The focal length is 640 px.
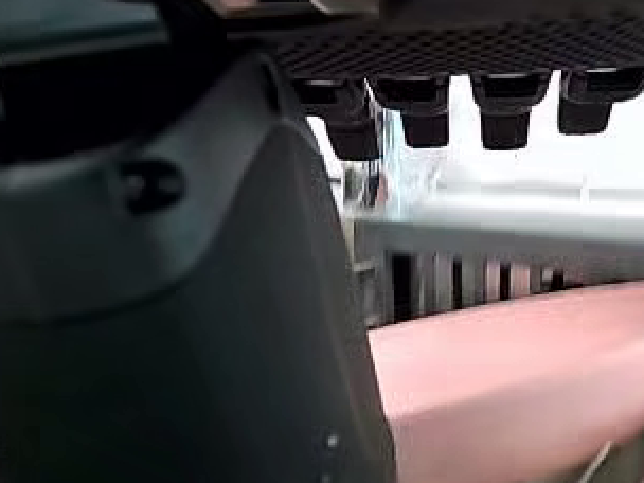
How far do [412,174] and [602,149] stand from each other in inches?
5.67

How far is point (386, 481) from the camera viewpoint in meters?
0.076

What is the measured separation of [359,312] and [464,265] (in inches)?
9.75

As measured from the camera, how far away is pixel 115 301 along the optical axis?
0.051 metres

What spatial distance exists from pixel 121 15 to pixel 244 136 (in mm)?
13

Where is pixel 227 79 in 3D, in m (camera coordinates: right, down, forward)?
(-0.007, -0.013, 0.057)

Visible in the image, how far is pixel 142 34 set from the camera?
5.7 cm

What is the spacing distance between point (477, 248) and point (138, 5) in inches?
10.48

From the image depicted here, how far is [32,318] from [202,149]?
0.056 ft

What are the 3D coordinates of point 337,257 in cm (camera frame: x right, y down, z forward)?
(0.2, 0.2, 7.0)

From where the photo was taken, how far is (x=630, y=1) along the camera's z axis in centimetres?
5.5

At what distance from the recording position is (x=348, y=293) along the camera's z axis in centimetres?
7.1

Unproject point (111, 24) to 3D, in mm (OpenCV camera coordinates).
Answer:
(-16, -17, 56)

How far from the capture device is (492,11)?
59mm

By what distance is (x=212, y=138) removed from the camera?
5.4 centimetres

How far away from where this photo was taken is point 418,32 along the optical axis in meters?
0.065

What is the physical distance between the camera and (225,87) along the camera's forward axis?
2.22 inches
